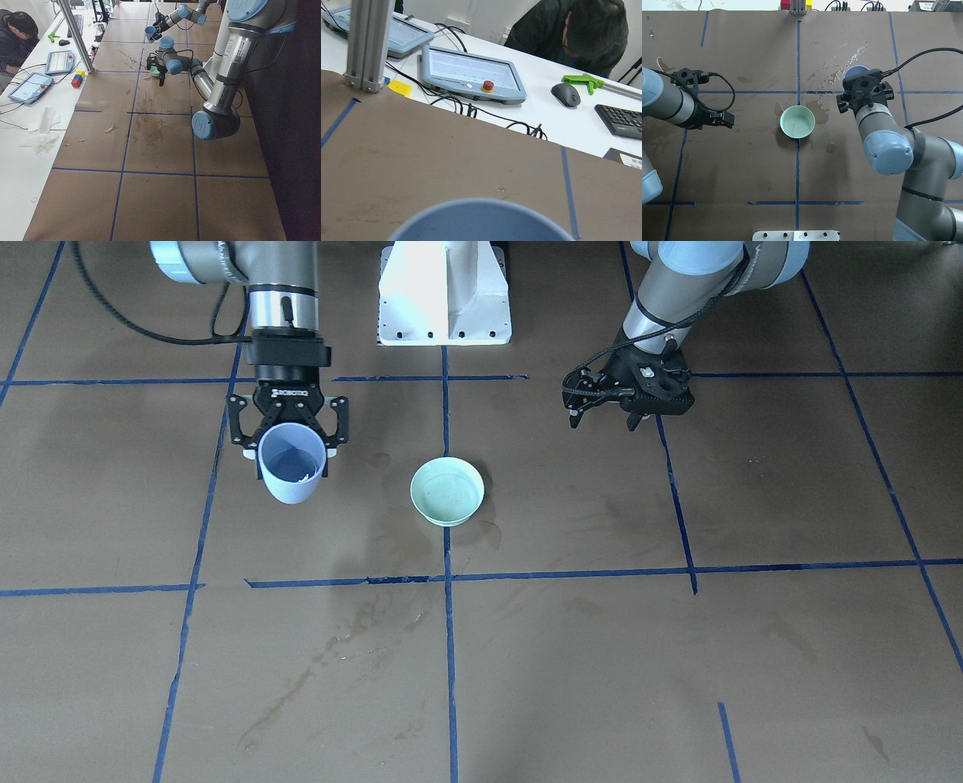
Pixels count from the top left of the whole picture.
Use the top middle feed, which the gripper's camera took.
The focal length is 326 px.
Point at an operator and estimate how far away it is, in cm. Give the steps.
Pixel: (573, 25)
Edge pixels: (528, 10), (627, 42)
Size in pixels = √((627 - 528)² + (42 - 10)²) = 104 px
Physical size ≈ 42.6 cm
Distance = focal length × physical size / size in pixels = 326 × 42.6 / 104 = 133.5 cm
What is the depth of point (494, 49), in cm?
116.8
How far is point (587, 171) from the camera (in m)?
0.60
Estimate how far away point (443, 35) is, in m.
1.12
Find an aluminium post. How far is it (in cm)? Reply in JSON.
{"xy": [369, 36], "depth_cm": 53.1}
